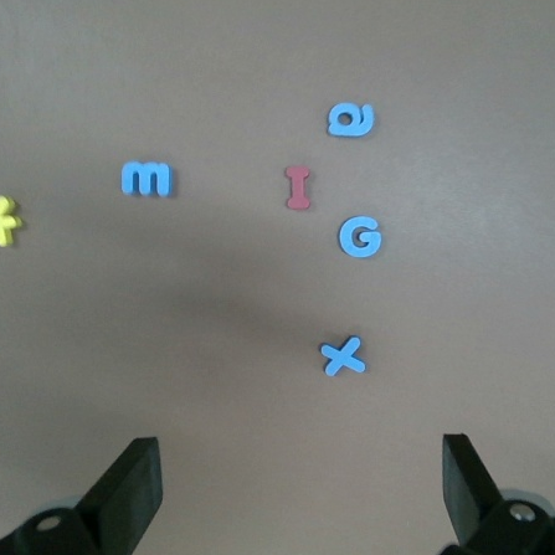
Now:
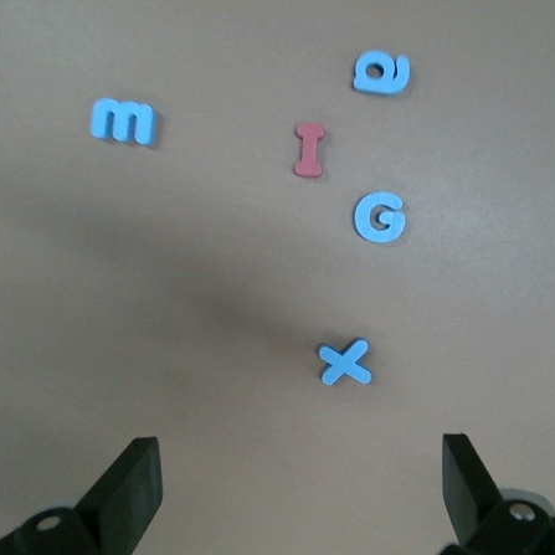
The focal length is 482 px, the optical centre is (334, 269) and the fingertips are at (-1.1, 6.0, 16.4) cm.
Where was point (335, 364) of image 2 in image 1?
[335, 358]
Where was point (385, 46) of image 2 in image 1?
[352, 98]
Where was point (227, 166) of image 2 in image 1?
[233, 206]
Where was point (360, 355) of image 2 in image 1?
[355, 349]
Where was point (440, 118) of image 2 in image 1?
[402, 151]
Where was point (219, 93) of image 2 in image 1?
[220, 149]
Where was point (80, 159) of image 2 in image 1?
[114, 212]
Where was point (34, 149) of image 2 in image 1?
[77, 207]
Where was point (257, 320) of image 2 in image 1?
[268, 328]
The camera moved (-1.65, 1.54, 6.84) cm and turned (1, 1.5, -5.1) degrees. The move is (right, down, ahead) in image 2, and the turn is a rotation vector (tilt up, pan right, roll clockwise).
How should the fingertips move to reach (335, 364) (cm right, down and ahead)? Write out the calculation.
Match in image 1: (335, 358)
Lens distortion: small
Without the rotation = (335, 358) rotated by (-1, -1.5, 5.1) degrees = (314, 366)
Disparity in x = 314 − 335 = -21 px
Pixels from centre = 314 − 334 = -20 px
Depth = (focal length × move right − pixels from centre × move ahead) / disparity = (482 × (-1.65) − (-20) × 6.84) / (-21) = (-795.3 − (-136.8)) / (-21) = -658.5 / (-21) = 31.4 cm
Right of the camera = (x − centre x) × depth / focal length = (335 − 334) × 31.4 / 482 = 0.1 cm
Down from the camera = (y − centre y) × depth / focal length = (364 − 269) × 31.4 / 482 = 6.2 cm
Offset = (right, down, depth) − fingertips = (0.1, 6.2, 31.4) − (-1.1, 6.0, 16.4) = (1.2, 0.2, 15.0) cm
If I closed now, would that point be between the fingertips? no
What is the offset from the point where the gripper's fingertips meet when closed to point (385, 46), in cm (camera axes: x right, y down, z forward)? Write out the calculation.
Match in image 1: (352, 98)
Lens distortion: small
Without the rotation = (352, 98) rotated by (-1, -1.5, 5.1) degrees = (354, 109)
Disparity in y = 109 − 46 = 63 px
Pixels from centre = 109 − 269 = -160 px
Depth = (focal length × move down − pixels from centre × move ahead) / disparity = (482 × 1.54 − (-160) × 6.84) / 63 = (742.28 − (-1094.4)) / 63 = 1836.68 / 63 = 29.2 cm
Right of the camera = (x − centre x) × depth / focal length = (385 − 334) × 29.2 / 482 = 3.1 cm
Down from the camera = (y − centre y) × depth / focal length = (46 − 269) × 29.2 / 482 = -13.5 cm
Offset = (right, down, depth) − fingertips = (3.1, -13.5, 29.2) − (-1.1, 6.0, 16.4) = (4.2, -19.5, 12.8) cm
If I closed now, would that point be between the fingertips? no
